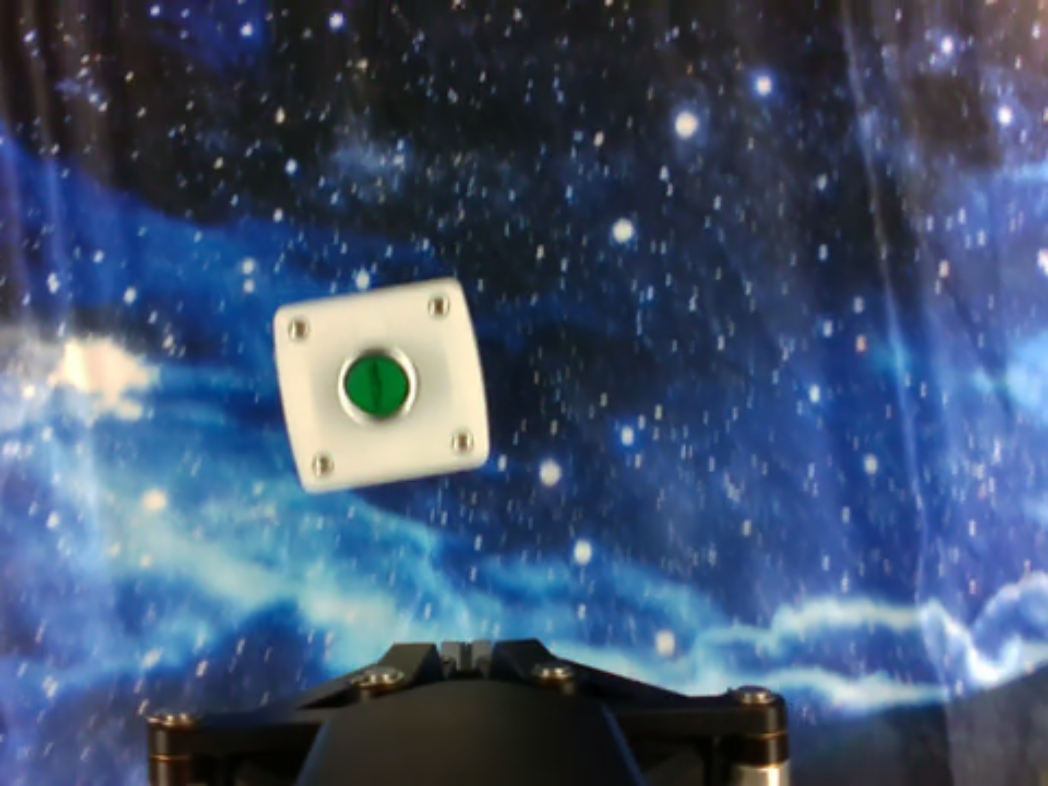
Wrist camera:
**Question:** I'm wondering how far the box at <420, 328> is from the button at <374, 383>. Give it in inches.
**Answer:** 1.1

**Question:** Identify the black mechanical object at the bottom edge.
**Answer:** A robotic gripper.

**Question:** Can you tell whether the box at <420, 328> is broader than 2 inches? (yes/no)
**Answer:** Yes

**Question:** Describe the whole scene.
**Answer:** A white box with a green push button and a screw in each corner sits on a cloth printed with a starry blue and black space pattern. A black robotic gripper reaches in from the bottom edge of the view. Nothing else is resting on the cloth.

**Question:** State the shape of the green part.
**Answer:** Round, like a circle.

